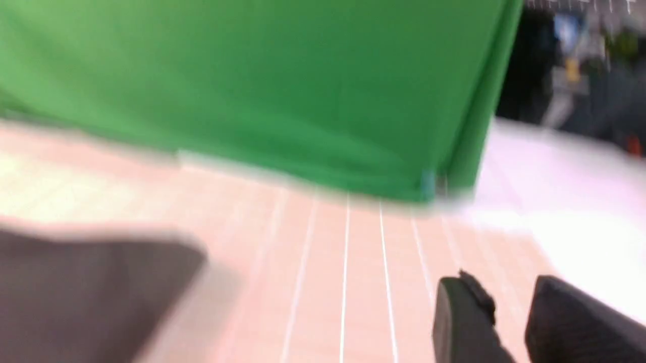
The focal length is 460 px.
Give the depth of the shirt at (91, 292) relative to the camera. Answer in inches.
=> approximately 16.1 in
What's farther from the viewpoint: the point at (276, 155) or the point at (351, 294)?
=> the point at (276, 155)
What depth would a depth sensor at the camera report for the point at (447, 100) in inches?
=> approximately 25.0 in
Can you tell how far the point at (614, 189) is from the camera in inches?
=> approximately 38.8 in
Camera-to-point at (79, 85) range in inches?
=> approximately 27.2 in
Need depth of the point at (564, 155) from the camera. Answer in inches.
=> approximately 45.9 in
